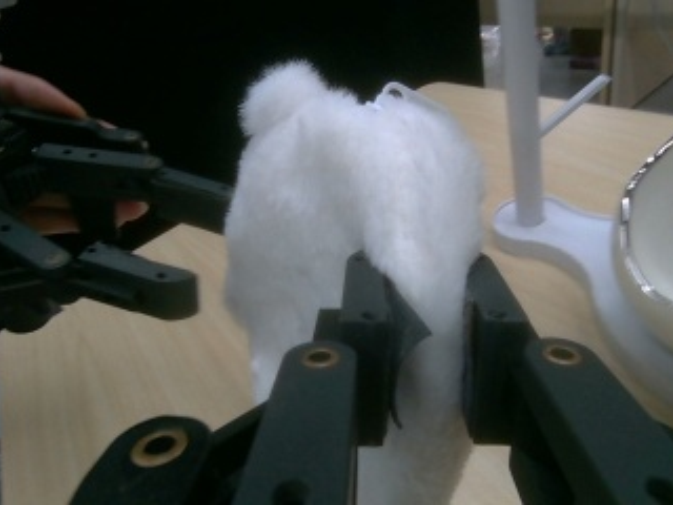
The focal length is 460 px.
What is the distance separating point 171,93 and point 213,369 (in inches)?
26.41

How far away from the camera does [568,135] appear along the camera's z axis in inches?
17.10

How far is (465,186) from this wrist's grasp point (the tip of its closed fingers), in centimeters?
2.8

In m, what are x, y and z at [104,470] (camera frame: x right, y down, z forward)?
(-0.027, 0.025, 0.055)

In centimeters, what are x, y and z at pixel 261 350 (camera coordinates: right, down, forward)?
(-2.9, 3.8, 17.9)

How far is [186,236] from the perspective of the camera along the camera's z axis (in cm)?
48.3

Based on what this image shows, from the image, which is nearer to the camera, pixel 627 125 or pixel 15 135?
pixel 15 135

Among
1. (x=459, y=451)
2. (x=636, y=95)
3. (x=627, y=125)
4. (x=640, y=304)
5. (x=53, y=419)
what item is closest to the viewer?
(x=459, y=451)

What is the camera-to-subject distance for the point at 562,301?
0.284 metres

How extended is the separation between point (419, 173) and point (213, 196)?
0.439 feet

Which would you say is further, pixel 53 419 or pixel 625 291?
pixel 53 419

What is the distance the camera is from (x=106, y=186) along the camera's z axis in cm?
21.5

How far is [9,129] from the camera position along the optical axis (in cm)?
20.8

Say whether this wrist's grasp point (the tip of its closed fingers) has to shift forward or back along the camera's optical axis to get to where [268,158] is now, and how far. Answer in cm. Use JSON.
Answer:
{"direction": "forward", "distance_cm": 2.1}

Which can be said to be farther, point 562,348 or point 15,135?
point 15,135

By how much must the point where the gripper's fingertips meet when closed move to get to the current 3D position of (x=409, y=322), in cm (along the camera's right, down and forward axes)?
(-0.4, 0.5, -2.4)

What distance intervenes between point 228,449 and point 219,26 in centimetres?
94.0

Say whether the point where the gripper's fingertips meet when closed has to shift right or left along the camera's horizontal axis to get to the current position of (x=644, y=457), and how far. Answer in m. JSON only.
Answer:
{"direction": "right", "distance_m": 0.017}

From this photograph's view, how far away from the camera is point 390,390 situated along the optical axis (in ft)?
0.277

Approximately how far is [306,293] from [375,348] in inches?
2.46

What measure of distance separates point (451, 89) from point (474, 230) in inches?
21.97

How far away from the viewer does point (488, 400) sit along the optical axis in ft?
0.263

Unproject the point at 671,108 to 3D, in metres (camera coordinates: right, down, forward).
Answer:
(1.232, -0.531, 1.574)

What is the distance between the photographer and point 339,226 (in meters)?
0.107

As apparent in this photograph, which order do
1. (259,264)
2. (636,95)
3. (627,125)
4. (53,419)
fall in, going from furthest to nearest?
(636,95) → (627,125) → (53,419) → (259,264)

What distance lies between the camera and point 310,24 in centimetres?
101.3

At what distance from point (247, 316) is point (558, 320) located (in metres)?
0.195
